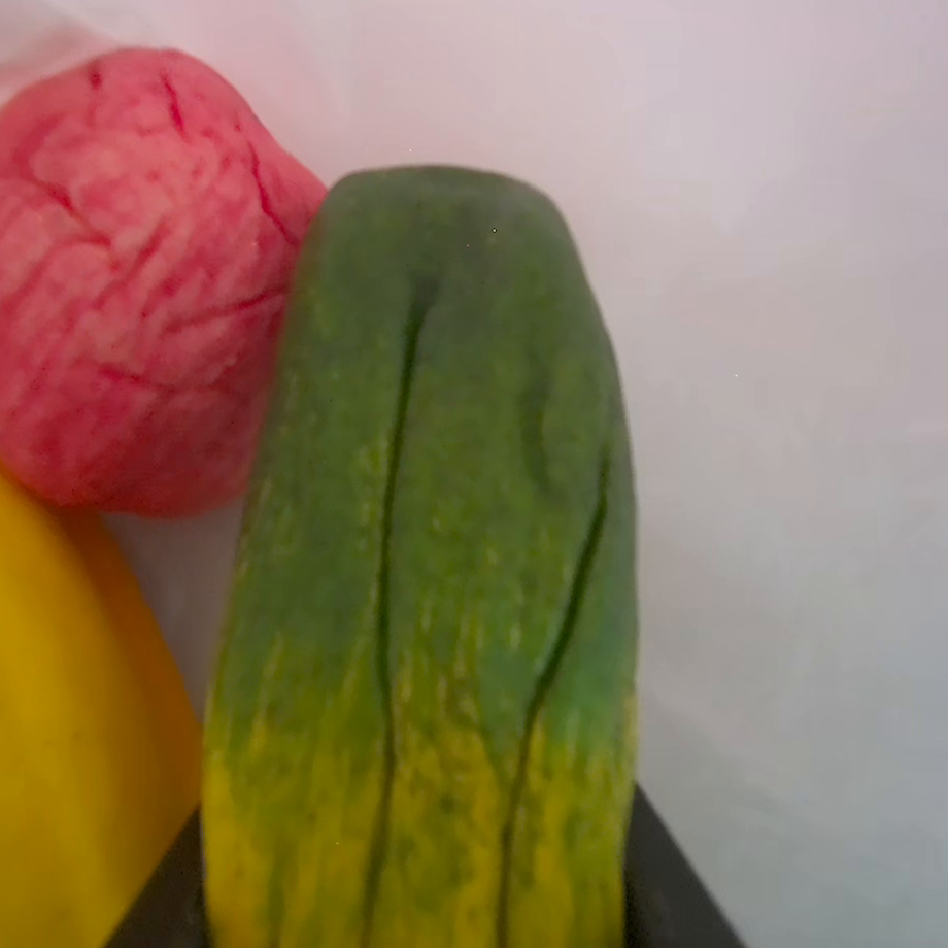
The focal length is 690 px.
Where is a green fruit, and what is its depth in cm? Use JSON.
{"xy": [418, 739], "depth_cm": 6.2}
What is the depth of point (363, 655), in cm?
6.5
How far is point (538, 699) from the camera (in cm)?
6.4
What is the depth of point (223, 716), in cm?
6.5
